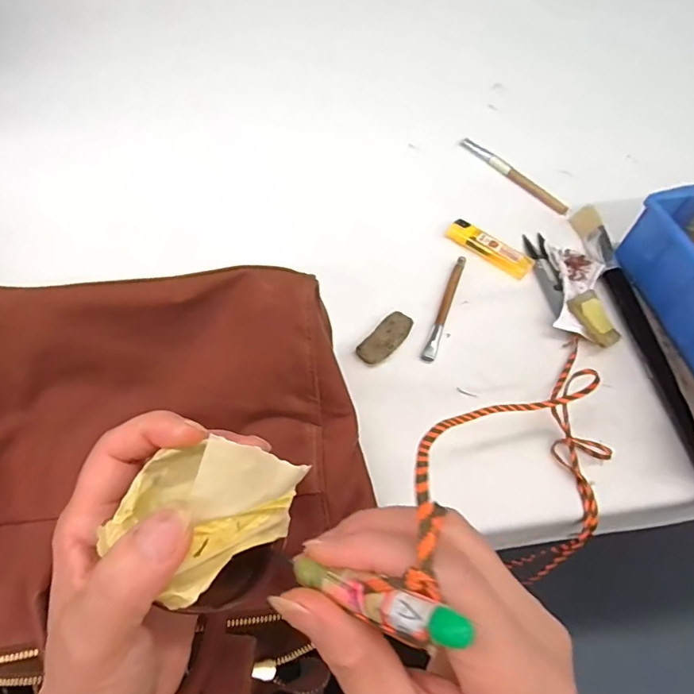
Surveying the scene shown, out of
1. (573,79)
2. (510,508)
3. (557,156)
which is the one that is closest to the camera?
(510,508)

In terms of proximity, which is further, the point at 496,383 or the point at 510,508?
the point at 496,383

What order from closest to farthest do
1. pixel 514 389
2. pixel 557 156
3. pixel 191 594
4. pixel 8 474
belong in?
pixel 191 594 → pixel 8 474 → pixel 514 389 → pixel 557 156

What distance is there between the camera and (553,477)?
35.0cm

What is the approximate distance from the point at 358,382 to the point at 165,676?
0.755ft

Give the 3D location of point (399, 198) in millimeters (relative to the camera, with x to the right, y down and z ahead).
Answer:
(49, -143, 494)

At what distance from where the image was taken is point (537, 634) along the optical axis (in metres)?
0.146

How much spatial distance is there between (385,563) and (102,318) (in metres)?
0.217

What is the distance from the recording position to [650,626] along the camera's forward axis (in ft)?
4.510

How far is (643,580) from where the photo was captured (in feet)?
4.608

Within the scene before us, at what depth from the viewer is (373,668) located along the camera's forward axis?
14.6 cm

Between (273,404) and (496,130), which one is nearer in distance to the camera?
(273,404)

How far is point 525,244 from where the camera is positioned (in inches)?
18.53

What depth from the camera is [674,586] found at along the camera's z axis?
1331mm

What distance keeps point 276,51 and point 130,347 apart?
1.599 feet

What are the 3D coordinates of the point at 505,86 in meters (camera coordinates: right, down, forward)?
(0.177, -0.293, 0.596)

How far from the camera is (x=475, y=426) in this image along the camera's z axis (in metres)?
0.368

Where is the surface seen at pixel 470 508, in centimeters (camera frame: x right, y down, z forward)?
(8.5, 11.3, 34.3)

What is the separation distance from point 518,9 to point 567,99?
165 mm

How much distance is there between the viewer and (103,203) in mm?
481

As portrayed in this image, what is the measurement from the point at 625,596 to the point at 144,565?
1.688 meters

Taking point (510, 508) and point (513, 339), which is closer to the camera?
point (510, 508)

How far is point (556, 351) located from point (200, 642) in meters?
0.328
